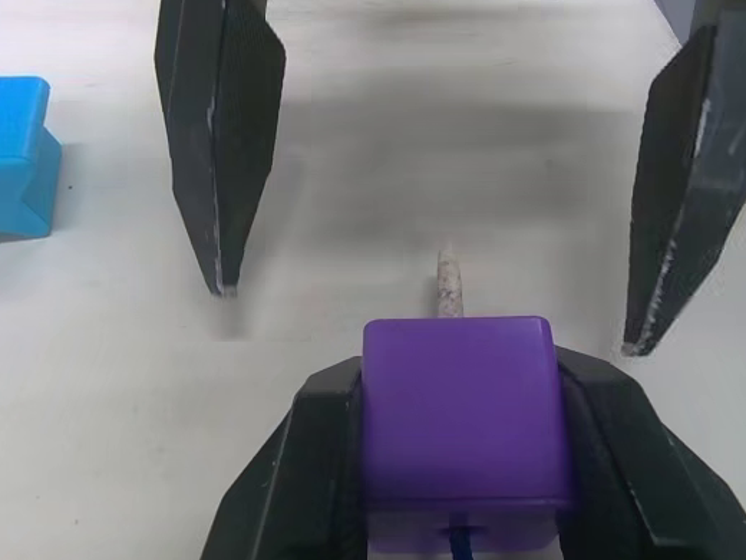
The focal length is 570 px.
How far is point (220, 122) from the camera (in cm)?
9.2
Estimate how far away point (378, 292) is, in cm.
12.0
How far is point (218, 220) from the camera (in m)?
0.095
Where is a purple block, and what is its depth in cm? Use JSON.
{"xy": [466, 427], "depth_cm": 7.6}
